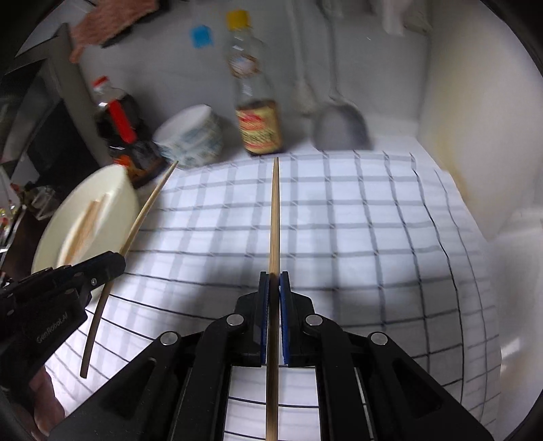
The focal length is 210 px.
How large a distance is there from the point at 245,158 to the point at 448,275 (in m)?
0.36

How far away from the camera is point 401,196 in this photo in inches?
9.77

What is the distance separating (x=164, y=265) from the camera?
24.4 centimetres

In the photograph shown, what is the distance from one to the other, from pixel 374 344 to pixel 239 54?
32.3cm

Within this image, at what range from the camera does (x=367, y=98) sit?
31.0cm

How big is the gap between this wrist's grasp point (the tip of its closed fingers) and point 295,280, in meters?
0.09

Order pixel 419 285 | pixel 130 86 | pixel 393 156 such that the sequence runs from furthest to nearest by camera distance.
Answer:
pixel 130 86 > pixel 393 156 > pixel 419 285

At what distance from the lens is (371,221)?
23.5cm

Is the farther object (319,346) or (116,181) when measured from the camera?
(116,181)

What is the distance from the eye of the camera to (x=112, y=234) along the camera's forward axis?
0.22 m

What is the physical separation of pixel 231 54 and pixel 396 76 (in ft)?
0.97

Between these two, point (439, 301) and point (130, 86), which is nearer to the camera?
point (439, 301)

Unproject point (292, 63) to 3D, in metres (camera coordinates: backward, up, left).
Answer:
(-0.271, 0.288, -0.033)

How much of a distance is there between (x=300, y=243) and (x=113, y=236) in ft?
0.82

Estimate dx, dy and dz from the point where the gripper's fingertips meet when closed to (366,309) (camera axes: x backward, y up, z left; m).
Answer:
(-0.048, -0.039, -0.089)

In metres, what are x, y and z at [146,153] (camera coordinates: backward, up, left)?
(-0.340, 0.156, 0.252)

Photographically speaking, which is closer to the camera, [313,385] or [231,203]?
[313,385]

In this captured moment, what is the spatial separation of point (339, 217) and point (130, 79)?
48.9 centimetres

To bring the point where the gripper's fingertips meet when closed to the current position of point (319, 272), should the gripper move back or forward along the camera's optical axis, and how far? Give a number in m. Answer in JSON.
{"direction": "forward", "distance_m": 0.081}

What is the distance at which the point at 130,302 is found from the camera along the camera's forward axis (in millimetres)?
216

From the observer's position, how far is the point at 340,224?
241 millimetres

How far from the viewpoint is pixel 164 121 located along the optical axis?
36.9 centimetres

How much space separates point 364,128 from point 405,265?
0.737 ft

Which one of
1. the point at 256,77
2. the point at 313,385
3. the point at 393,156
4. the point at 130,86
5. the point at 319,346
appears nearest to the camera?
the point at 319,346

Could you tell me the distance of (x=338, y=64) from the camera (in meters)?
0.26

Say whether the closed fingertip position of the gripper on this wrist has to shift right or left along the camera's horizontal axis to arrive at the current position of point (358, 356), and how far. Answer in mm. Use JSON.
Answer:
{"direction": "right", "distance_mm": 31}

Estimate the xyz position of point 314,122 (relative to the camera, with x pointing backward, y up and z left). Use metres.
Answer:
(-0.291, 0.170, -0.066)
